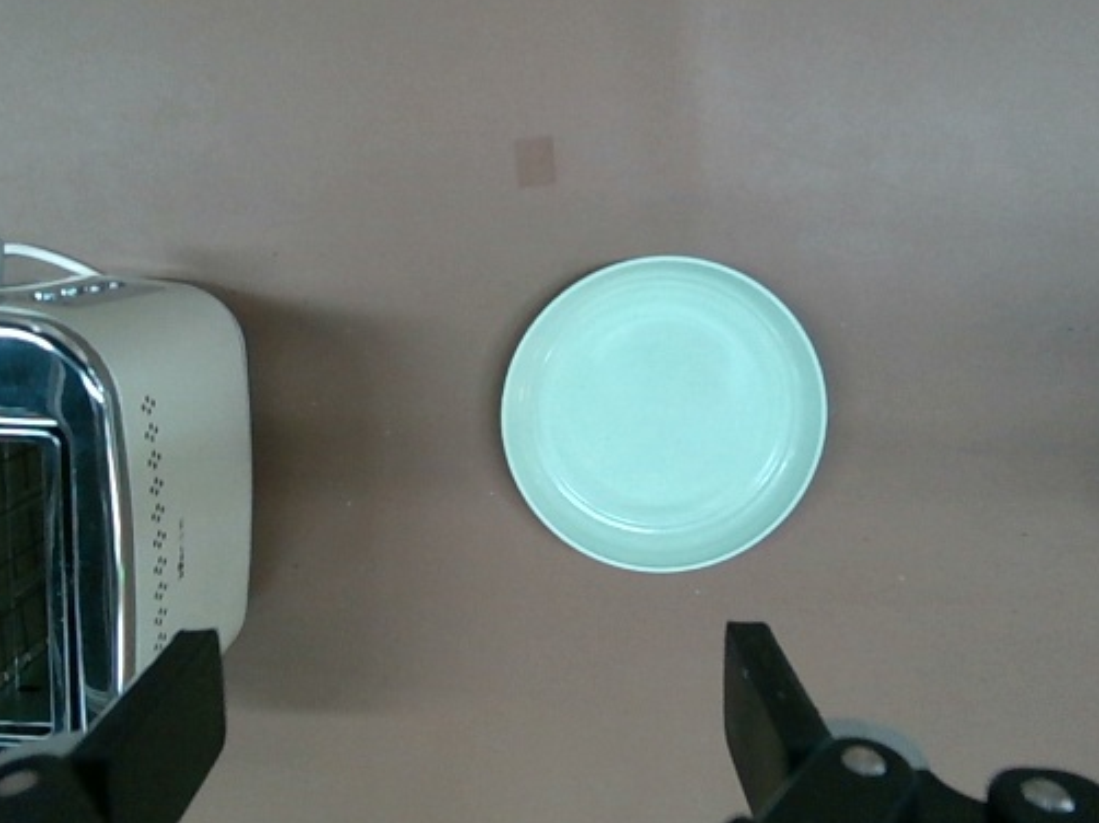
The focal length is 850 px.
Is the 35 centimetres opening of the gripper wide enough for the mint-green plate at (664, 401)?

yep

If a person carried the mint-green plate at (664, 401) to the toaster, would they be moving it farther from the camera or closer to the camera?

closer

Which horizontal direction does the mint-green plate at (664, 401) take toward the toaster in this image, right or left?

left

